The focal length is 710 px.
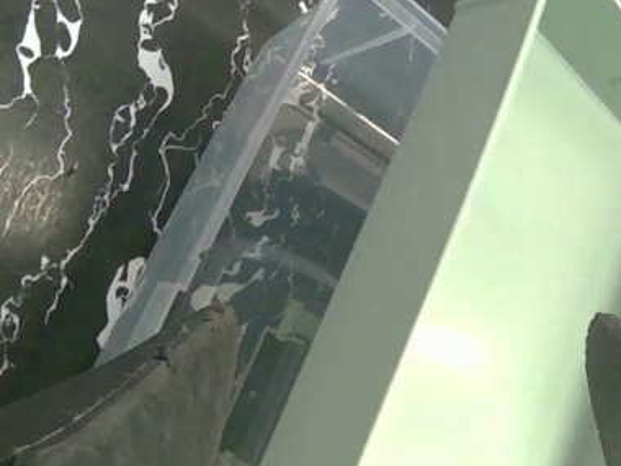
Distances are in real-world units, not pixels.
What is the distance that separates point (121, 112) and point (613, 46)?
256 mm

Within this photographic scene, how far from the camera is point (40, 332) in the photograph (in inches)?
15.01

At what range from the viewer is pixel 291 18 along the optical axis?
447 mm

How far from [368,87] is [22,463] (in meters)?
0.418

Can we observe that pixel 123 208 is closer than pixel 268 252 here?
Yes

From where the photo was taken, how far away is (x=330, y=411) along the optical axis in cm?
21.6

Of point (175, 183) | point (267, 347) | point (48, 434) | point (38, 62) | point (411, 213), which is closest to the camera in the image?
point (48, 434)

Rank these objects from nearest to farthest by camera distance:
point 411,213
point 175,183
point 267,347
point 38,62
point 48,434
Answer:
point 48,434
point 411,213
point 38,62
point 175,183
point 267,347

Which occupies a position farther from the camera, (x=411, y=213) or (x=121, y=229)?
(x=121, y=229)

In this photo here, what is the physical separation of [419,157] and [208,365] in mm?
123

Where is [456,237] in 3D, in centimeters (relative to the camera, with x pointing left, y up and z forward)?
(-4.4, -0.1, 20.7)

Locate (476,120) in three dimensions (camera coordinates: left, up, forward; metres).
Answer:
(-0.053, 0.036, 0.221)

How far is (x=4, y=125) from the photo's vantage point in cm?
36.9

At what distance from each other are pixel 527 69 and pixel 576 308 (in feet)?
0.355

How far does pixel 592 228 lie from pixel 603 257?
0.017 m

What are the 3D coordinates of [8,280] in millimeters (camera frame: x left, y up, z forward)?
(147, -24, 373)

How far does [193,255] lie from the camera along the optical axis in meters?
0.382

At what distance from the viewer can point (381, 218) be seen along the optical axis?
0.778 ft

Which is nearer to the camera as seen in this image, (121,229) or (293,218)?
(121,229)

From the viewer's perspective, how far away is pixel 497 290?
0.899ft

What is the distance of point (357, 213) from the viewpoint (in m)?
0.479

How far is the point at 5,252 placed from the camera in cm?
37.2

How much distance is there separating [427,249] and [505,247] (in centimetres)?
7.6
